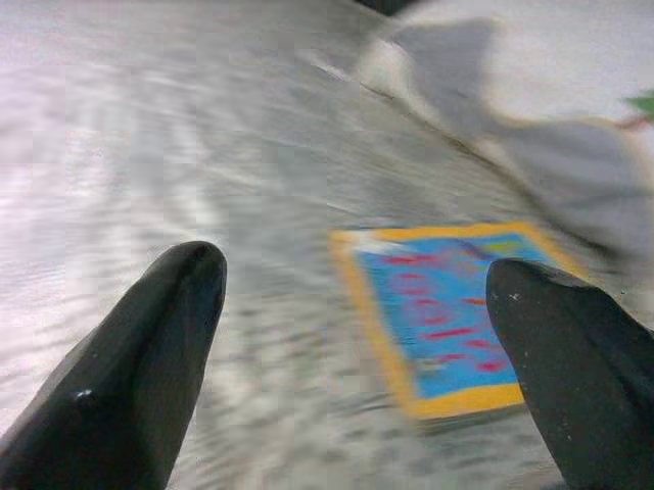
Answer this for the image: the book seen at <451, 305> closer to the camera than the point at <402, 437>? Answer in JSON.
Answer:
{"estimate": false}
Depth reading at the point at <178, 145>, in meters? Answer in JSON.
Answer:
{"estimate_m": 0.445}
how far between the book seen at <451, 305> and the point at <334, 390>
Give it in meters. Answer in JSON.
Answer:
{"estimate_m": 0.103}
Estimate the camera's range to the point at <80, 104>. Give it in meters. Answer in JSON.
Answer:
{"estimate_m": 0.520}
